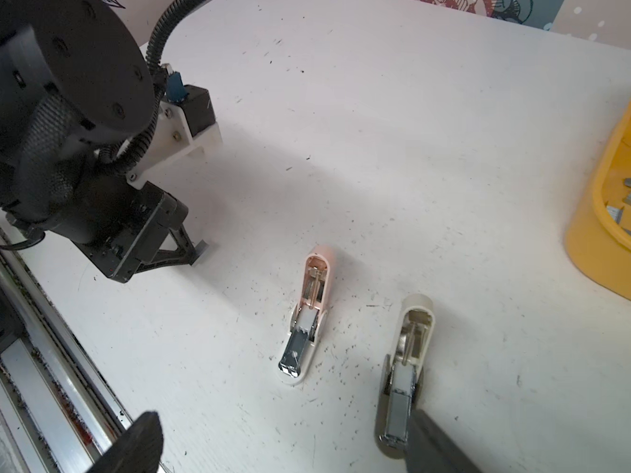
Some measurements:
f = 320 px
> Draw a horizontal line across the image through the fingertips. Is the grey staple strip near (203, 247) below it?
no
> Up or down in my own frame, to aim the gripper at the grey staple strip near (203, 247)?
down
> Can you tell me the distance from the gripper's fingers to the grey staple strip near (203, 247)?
274 mm
